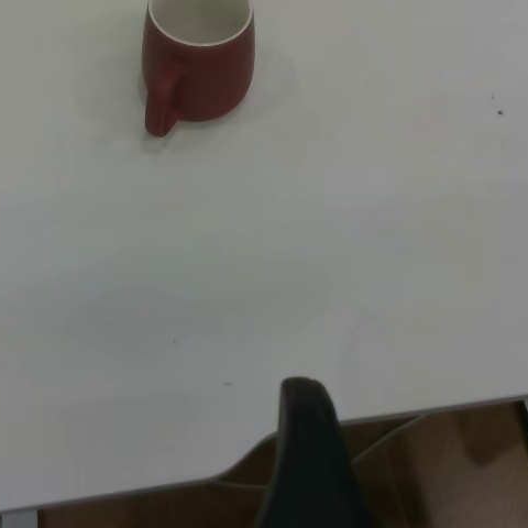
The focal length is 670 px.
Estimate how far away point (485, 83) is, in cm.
58.7
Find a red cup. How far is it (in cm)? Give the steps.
Position in the image: (200, 69)
Edges: (142, 68), (253, 68)
Size in pixels = 253 - 142 = 111 px
Actual size ≈ 8.9 cm
Distance = focal length * actual size / size in pixels = 670 * 8.9 / 111 = 53.7 cm
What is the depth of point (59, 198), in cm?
53.0
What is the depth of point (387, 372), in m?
0.48
